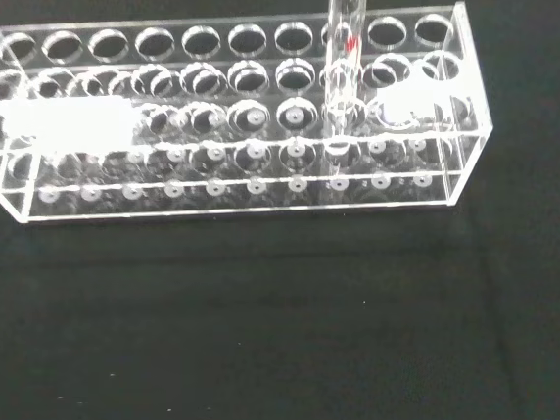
Depth of the test tube at (344, 60) from the viewer in millimetres? Roughly is fine. Number only.
Answer: 278
Find the distance between the surface at (153, 15) and the camera. [millimetres] Roughly is fine. Number only.
Answer: 416
Guess how far the surface at (150, 29) is from the lens. [millimetres] Roughly is fine. Number only.
Answer: 312
